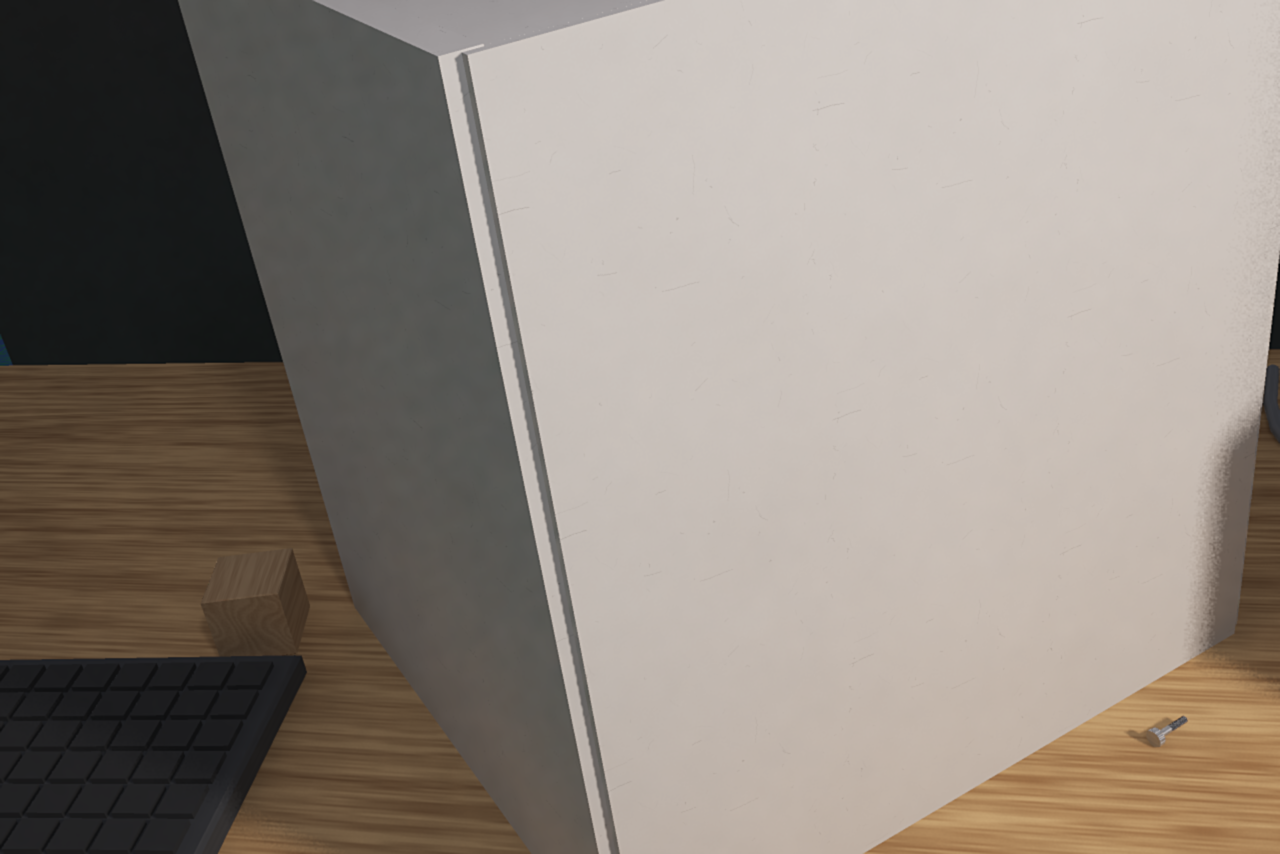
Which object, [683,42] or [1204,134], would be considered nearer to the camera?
[683,42]

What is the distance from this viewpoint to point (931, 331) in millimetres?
428

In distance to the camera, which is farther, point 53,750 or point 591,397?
point 53,750

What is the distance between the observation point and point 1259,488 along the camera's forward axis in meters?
0.679

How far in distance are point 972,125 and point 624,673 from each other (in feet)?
0.627

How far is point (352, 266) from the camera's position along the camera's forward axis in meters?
0.453

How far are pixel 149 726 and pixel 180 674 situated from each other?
0.111 ft

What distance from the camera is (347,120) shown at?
0.398 metres

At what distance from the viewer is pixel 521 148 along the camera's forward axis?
0.333 m

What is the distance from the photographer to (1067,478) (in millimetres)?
492

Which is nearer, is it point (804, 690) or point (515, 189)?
point (515, 189)

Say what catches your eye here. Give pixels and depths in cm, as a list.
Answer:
- bolt [1160, 735]: 54.0 cm

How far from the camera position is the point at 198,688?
625mm

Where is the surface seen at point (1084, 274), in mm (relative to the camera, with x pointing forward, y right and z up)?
(454, 145, 50)

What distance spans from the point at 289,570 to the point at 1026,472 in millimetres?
359

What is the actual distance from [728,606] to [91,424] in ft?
1.986

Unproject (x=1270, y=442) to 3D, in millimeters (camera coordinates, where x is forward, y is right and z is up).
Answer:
(711, 322, -8)

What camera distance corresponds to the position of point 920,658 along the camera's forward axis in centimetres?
48.9
